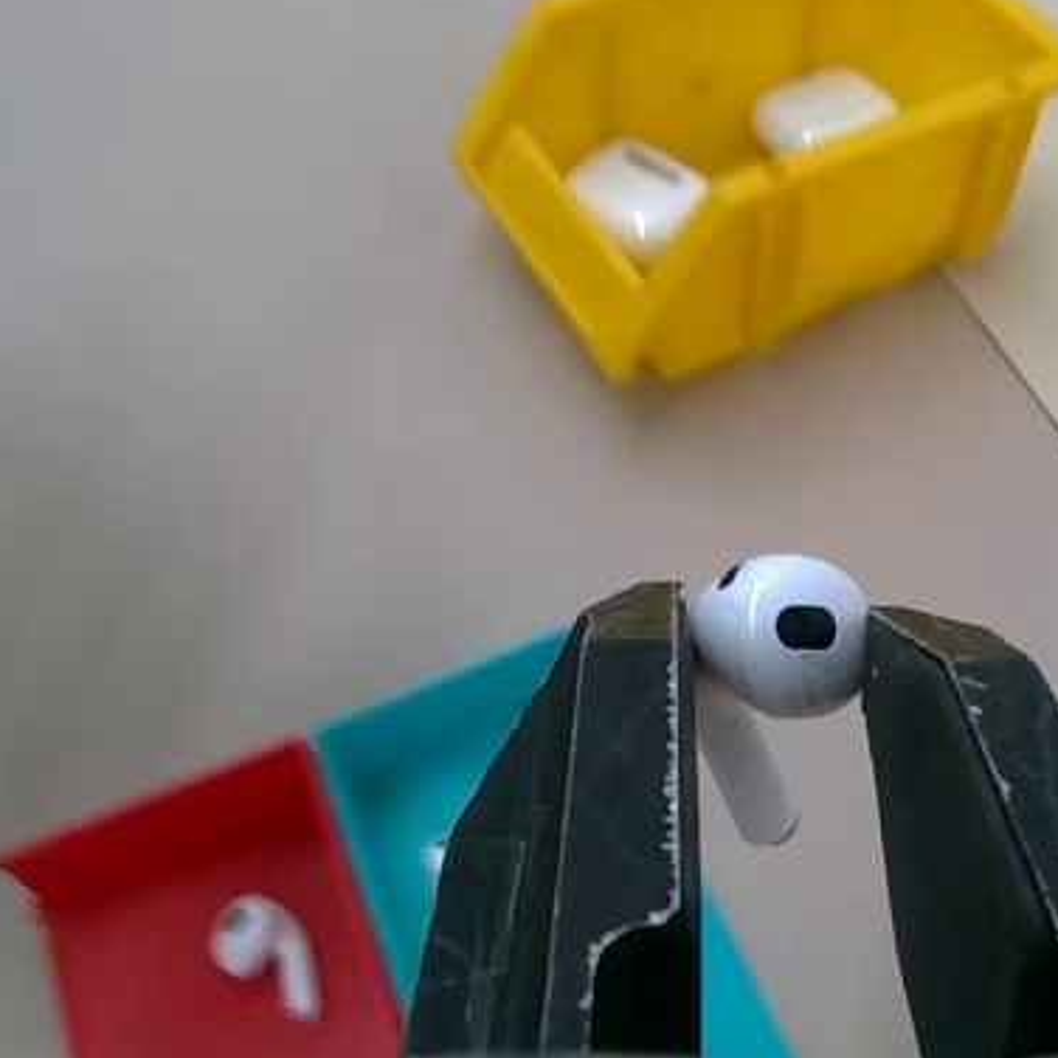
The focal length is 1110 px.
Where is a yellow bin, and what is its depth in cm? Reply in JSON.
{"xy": [659, 52], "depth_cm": 37.4}
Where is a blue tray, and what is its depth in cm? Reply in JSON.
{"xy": [409, 755], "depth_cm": 27.1}
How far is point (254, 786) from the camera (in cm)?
25.6
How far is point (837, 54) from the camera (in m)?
0.412
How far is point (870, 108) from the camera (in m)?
0.400
